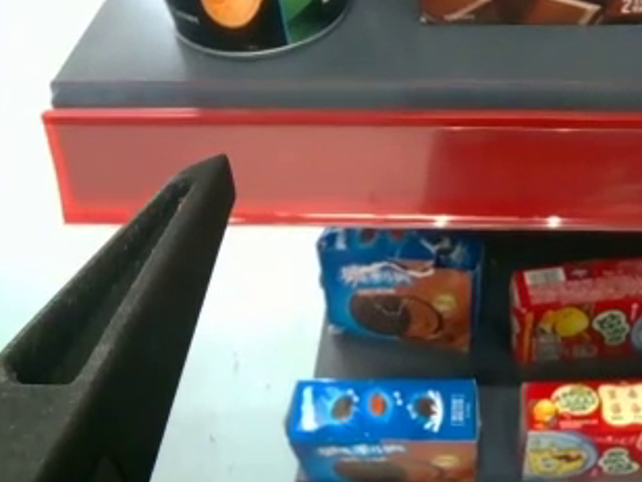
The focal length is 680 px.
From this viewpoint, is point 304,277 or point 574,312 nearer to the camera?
point 574,312

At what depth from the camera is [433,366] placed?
568mm

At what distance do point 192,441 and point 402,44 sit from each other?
1.018 m

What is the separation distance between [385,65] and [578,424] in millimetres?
325

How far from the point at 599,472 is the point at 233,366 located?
809mm

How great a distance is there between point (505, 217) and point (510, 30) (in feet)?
0.208

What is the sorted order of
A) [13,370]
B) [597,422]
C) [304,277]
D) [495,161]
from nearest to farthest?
[13,370] → [495,161] → [597,422] → [304,277]

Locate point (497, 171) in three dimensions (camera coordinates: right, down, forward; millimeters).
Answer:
(56, -22, 209)

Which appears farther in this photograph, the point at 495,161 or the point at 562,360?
the point at 562,360

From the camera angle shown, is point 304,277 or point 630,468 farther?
point 304,277

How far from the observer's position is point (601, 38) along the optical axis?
211mm

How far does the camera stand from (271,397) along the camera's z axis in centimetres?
116.0

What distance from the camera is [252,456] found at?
1105mm

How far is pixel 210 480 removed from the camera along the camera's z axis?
1.096 metres

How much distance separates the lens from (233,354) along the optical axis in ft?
4.007

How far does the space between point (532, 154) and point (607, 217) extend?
33mm

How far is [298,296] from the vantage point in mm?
1278

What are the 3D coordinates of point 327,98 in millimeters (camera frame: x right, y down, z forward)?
(3, -45, 217)

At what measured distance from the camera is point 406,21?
9.09 inches

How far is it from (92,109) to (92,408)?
0.558 feet

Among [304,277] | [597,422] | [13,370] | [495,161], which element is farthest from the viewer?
[304,277]

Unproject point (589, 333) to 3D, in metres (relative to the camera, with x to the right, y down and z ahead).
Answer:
(0.215, 0.075, 0.523)

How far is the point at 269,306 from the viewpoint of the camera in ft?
4.160
